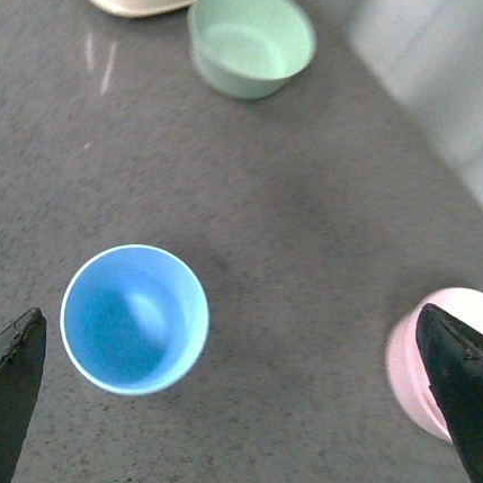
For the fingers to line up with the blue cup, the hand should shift 0.051 metres to the left.
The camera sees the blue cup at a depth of 0.323 metres.
